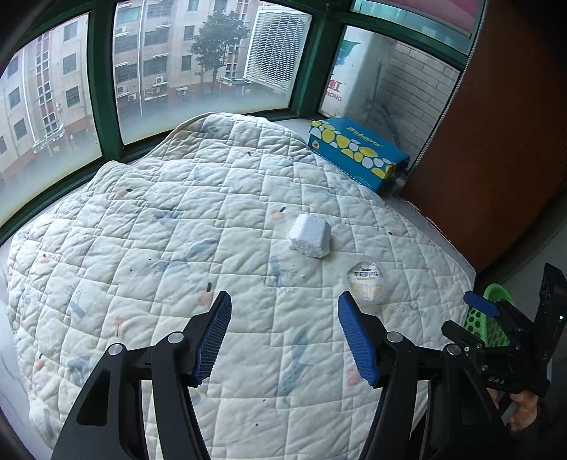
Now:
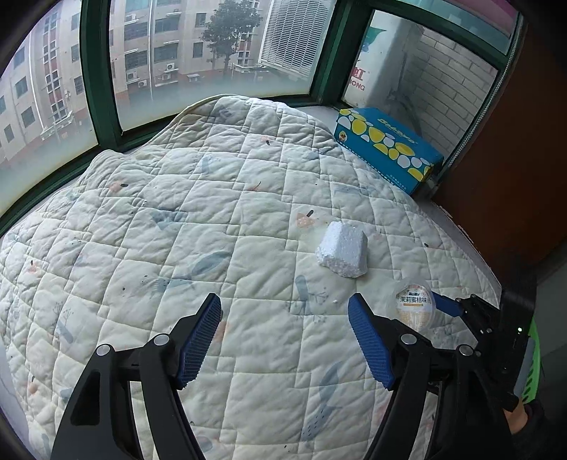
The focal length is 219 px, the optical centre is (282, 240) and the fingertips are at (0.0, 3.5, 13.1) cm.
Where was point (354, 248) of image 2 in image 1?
[317, 233]
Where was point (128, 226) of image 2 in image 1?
[134, 223]
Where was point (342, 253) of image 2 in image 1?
[306, 237]
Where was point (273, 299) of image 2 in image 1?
[251, 274]
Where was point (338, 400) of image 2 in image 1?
[309, 358]
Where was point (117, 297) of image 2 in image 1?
[125, 277]
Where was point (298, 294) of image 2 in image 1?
[271, 270]
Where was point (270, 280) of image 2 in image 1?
[248, 260]
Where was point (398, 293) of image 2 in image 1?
[351, 268]
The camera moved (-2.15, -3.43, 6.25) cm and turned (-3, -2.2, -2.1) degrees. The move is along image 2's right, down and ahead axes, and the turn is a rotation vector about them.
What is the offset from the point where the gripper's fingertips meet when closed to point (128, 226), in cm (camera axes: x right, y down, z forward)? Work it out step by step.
Same point in image 1: (134, 223)
Lens distortion: too large to triangulate
Depth by eye ≈ 23.8 cm
Right of the camera ≈ -20.6 cm
Down from the camera ≈ -1.9 cm
Offset = (right, down, depth) − fingertips = (-20.6, -1.9, 23.8) − (0.0, 3.5, 13.1) = (-20.6, -5.4, 10.7) cm
Would closing now pinch that exact spot? no
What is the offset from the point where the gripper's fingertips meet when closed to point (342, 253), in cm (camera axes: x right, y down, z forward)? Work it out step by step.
Same point in image 1: (306, 237)
Lens distortion: too large to triangulate
Depth by eye ≈ 24.0 cm
Right of the camera ≈ 6.8 cm
Down from the camera ≈ 1.4 cm
Offset = (right, down, depth) − fingertips = (6.8, 1.4, 24.0) − (0.0, 3.5, 13.1) = (6.8, -2.1, 10.9) cm
Would closing now pinch that exact spot? no
